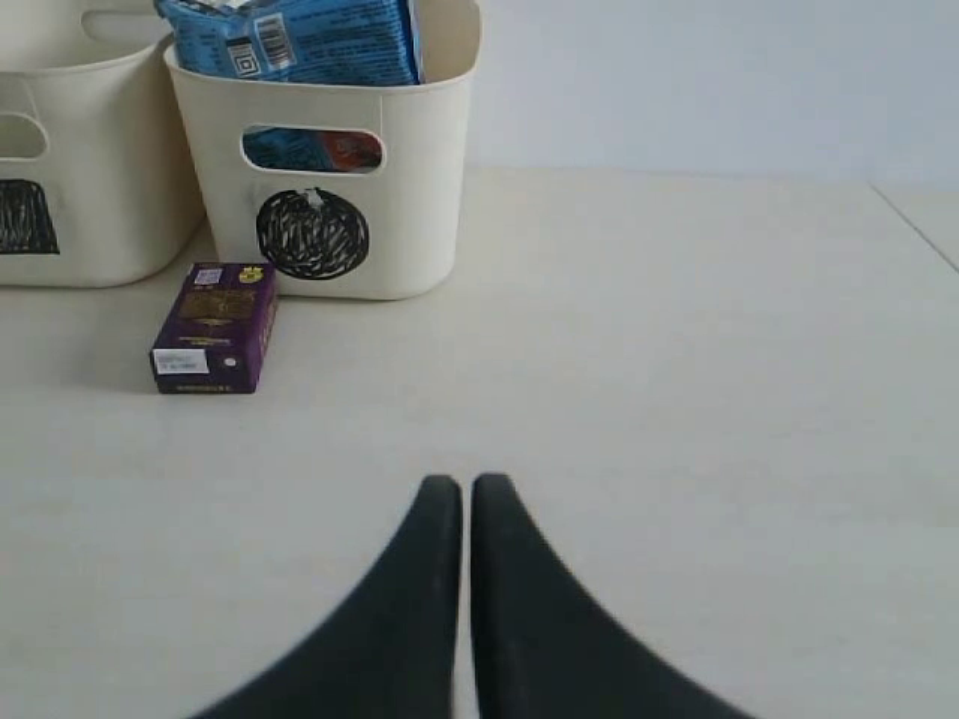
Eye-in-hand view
range to the dark purple carton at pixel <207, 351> from gripper tips (mm) = 297
the circle bin at pixel <387, 247> forward distance from tips along the gripper's axis (mm) = 335
the circle bin at pixel <387, 247> L/R of the gripper = left
